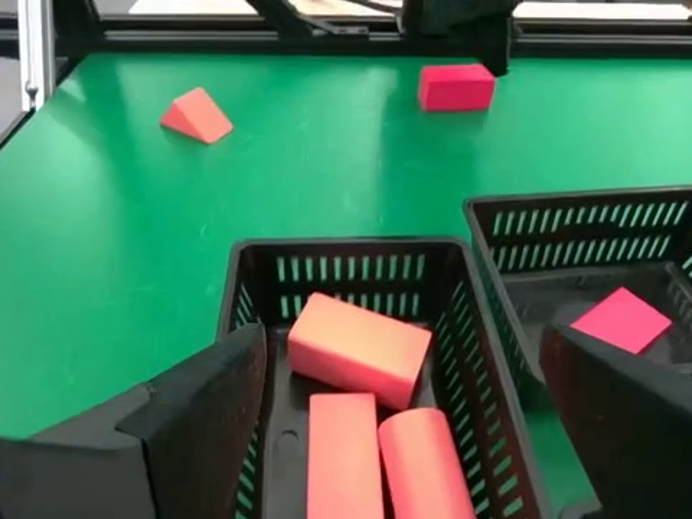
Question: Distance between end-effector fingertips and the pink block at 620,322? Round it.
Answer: 7 inches.

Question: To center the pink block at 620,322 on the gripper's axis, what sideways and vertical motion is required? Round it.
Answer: 5 inches to the right, then 2 inches down.

